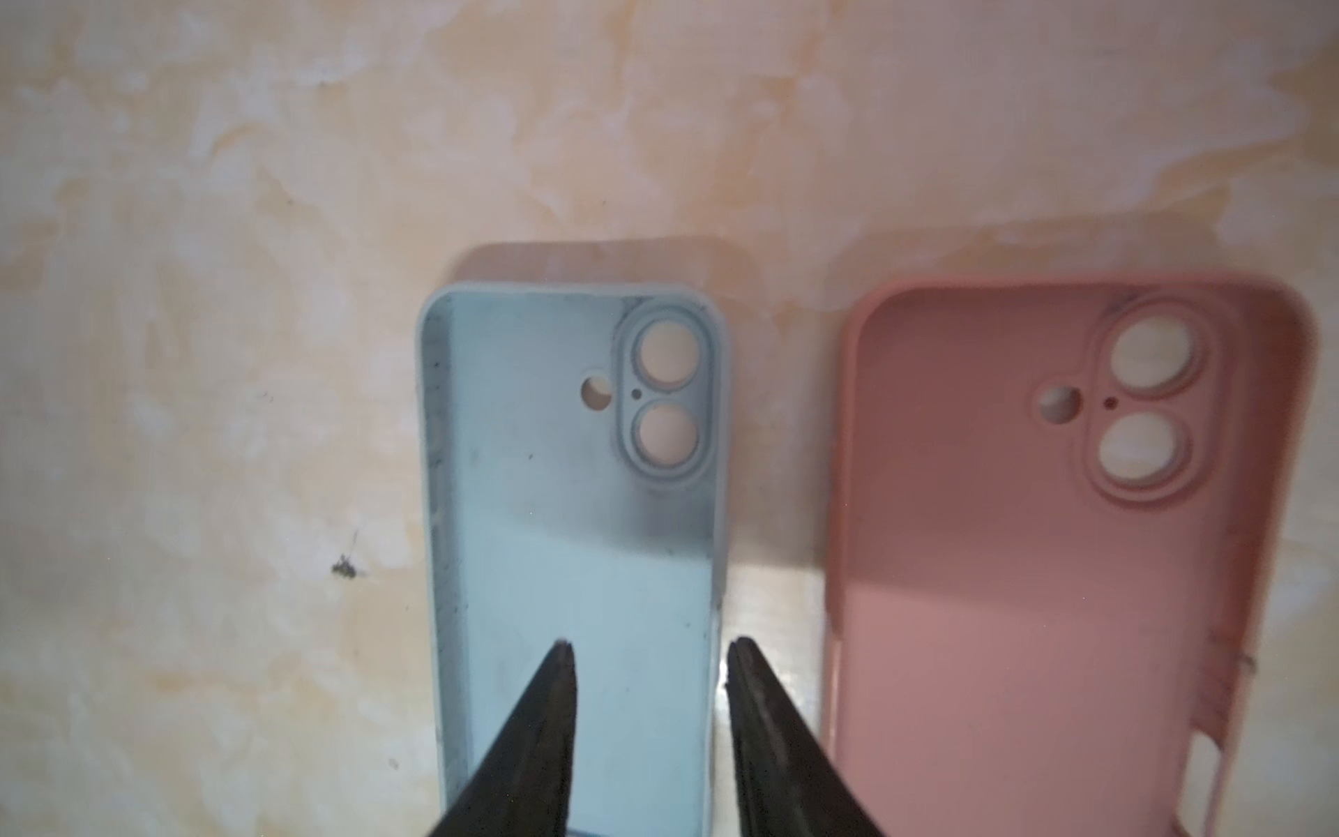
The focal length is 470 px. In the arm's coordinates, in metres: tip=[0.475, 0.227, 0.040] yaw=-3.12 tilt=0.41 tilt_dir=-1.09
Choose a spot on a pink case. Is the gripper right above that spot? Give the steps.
Pink case: at (1051, 542)
Spot straight below the gripper: (671, 615)
Error right in the picture ≈ 0.080 m
Error up in the picture ≈ 0.023 m
Picture right, in the arm's axes = (cos(yaw), sin(yaw)) = (cos(-3.12), sin(-3.12)) = (-1.000, -0.022)
Picture up, in the arm's axes = (-sin(yaw), cos(yaw)) = (0.022, -1.000)
Move = error right · picture right + error up · picture up = 0.080 · (-1.000, -0.022) + 0.023 · (0.022, -1.000) = (-0.079, -0.025) m
Goal = tip + move = (0.475, 0.227) + (-0.079, -0.025) = (0.396, 0.202) m
Distance to move = √((-0.079)² + (-0.025)²) = 0.083 m
Lined up (within 0.02 m)? 0.083 ≥ 0.02, so no
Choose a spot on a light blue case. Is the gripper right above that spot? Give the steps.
Light blue case: at (580, 542)
Spot straight below the gripper: (671, 615)
Error right in the picture ≈ -0.023 m
Error up in the picture ≈ 0.015 m
Picture right, in the arm's axes = (cos(yaw), sin(yaw)) = (cos(-3.12), sin(-3.12)) = (-1.000, -0.022)
Picture up, in the arm's axes = (-sin(yaw), cos(yaw)) = (0.022, -1.000)
Move = error right · picture right + error up · picture up = -0.023 · (-1.000, -0.022) + 0.015 · (0.022, -1.000) = (0.023, -0.014) m
Goal = tip + move = (0.475, 0.227) + (0.023, -0.014) = (0.498, 0.213) m
Distance to move = √(0.023² + (-0.014)²) = 0.027 m
Lined up (within 0.02 m)? 0.027 ≥ 0.02, so no
